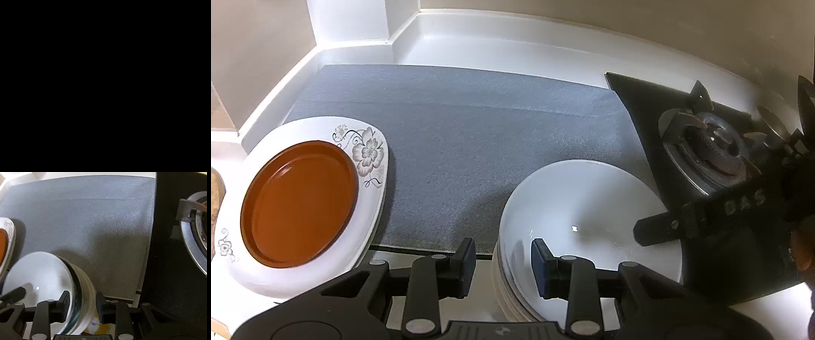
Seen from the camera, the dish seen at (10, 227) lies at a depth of 32 cm.
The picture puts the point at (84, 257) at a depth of 27 cm.
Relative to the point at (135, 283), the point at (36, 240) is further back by 9 cm.
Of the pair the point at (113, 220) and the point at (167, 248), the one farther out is the point at (113, 220).
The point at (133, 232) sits 27 cm from the camera.
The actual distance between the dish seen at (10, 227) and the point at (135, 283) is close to 32 cm.
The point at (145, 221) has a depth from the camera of 26 cm.
